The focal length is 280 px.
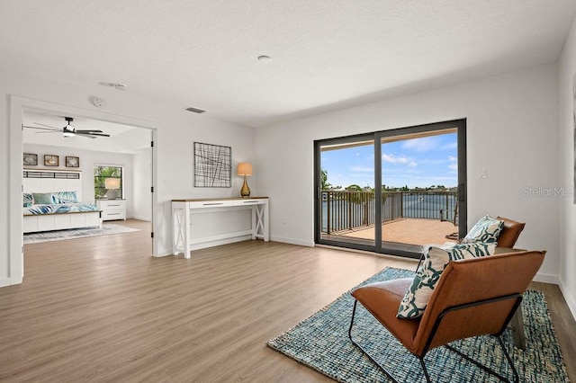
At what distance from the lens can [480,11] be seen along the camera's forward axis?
2.22 metres

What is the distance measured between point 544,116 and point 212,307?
13.4ft

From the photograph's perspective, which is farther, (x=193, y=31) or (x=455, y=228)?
(x=455, y=228)

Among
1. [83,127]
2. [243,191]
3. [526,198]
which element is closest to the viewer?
[526,198]

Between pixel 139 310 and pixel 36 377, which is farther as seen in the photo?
pixel 139 310

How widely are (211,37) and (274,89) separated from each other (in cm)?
146

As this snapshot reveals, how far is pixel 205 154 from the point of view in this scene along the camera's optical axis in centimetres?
536

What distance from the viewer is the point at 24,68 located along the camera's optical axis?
323 centimetres

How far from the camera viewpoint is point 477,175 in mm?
3596

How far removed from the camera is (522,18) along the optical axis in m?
2.32

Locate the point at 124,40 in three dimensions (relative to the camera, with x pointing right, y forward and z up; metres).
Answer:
(-1.52, 2.62, 1.41)

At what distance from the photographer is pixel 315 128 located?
527 centimetres

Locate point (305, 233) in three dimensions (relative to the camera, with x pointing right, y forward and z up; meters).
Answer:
(0.34, 5.41, -0.80)

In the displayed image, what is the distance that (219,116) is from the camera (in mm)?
5375

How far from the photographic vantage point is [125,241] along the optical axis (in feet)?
19.8

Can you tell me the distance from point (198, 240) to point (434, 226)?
4.39m

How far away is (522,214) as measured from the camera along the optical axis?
10.8 feet

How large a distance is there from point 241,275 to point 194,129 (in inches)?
117

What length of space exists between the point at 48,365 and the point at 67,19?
8.40ft

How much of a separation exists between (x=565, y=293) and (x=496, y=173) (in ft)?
4.66

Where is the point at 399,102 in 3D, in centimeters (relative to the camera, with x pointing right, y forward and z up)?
(167, 424, 133)

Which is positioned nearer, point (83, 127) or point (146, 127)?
point (146, 127)

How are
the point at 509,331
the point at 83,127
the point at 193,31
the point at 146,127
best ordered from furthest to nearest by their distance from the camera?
1. the point at 83,127
2. the point at 146,127
3. the point at 193,31
4. the point at 509,331
